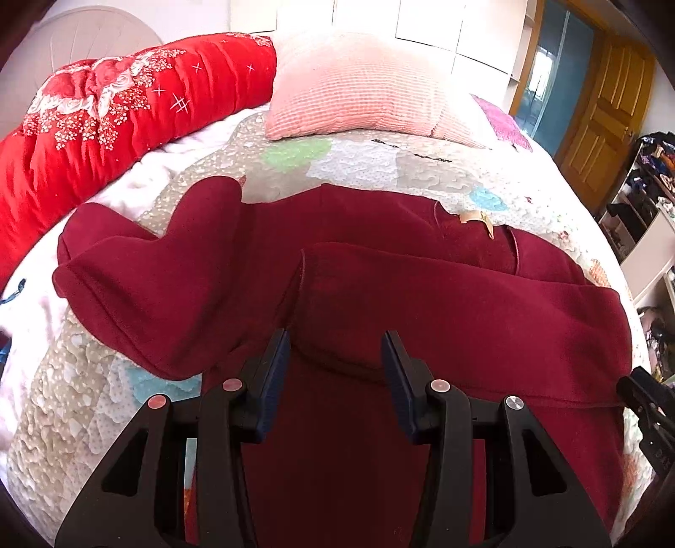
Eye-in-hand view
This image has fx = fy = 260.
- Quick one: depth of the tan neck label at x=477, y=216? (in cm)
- Roughly 23 centimeters
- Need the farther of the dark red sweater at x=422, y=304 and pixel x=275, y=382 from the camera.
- The dark red sweater at x=422, y=304
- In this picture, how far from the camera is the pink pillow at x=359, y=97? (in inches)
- Roughly 12 inches
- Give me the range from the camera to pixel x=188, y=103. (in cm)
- Roughly 30 centimeters
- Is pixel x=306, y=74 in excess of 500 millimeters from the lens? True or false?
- False
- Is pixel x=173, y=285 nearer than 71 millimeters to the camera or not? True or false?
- False
